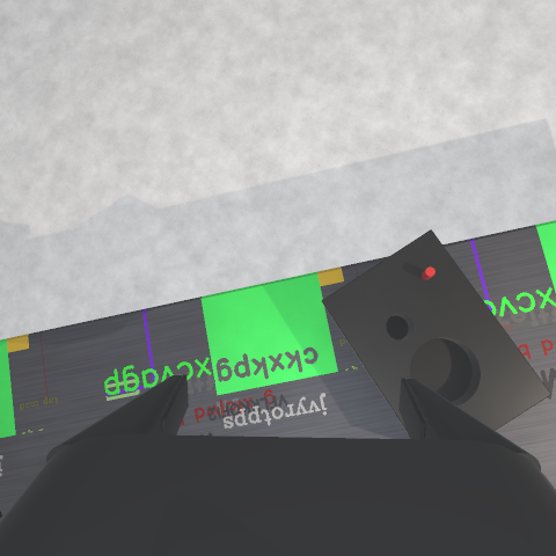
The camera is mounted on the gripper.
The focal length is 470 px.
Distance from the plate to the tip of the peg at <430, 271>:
0.015 metres
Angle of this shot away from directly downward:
12°
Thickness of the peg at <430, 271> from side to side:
0.005 metres
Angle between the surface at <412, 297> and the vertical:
90°
